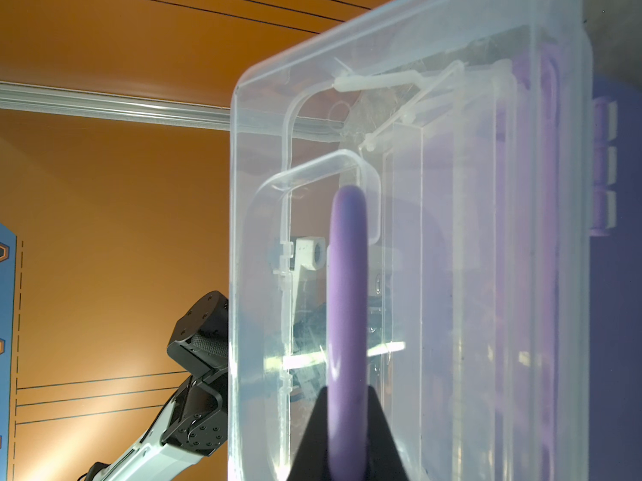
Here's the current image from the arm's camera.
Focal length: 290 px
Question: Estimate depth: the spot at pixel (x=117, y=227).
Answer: About 778 mm.

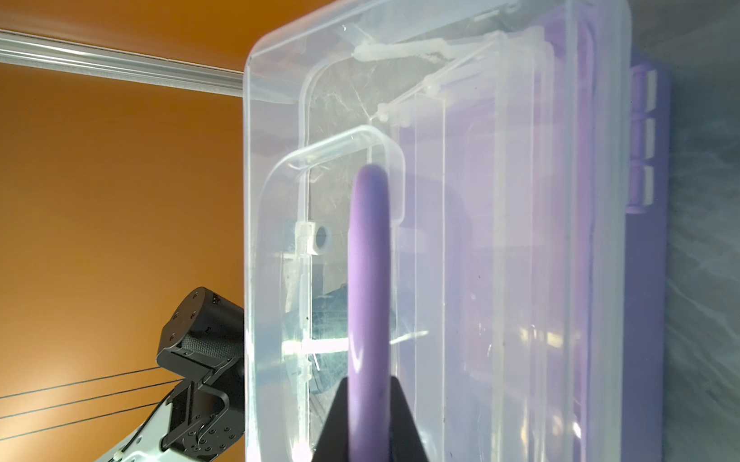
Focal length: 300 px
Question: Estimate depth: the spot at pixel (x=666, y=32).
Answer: About 154 mm.

